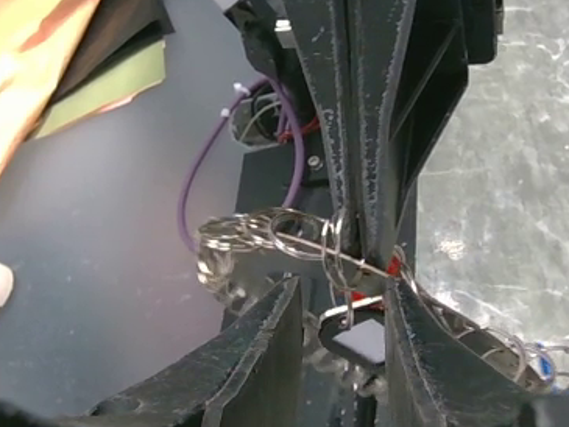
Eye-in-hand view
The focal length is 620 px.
[request] What distance is the black-headed key at pixel (357, 340) from the camera at?
[reply] 171 millimeters
[request] Is the distance from the camera to point (89, 8) smaller than the distance from the camera to point (466, 22)? Reply YES or NO.
[reply] NO
[request] Quick one: depth of point (493, 285)?
[reply] 413 millimeters
[request] From where this photo was taken, how far away is point (530, 223)?
[reply] 423 millimeters
[request] point (219, 16) vs point (437, 396), which is further away
[reply] Point (219, 16)
[request] Say the depth of point (410, 148).
[reply] 186 millimeters
